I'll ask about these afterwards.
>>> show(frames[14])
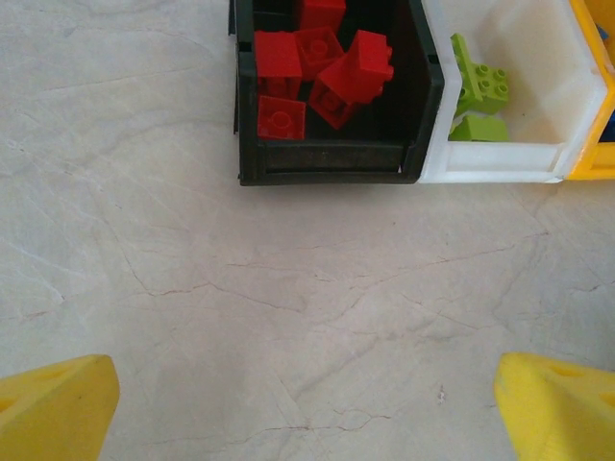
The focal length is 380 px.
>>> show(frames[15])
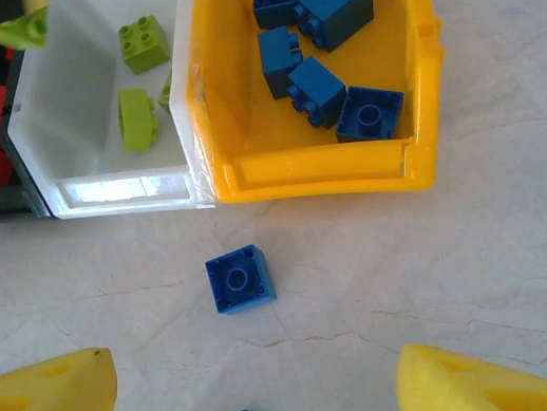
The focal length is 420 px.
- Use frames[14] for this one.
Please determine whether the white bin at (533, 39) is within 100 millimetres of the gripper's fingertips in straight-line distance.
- No.
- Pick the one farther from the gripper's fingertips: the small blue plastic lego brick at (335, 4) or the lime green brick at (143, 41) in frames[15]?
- The lime green brick.
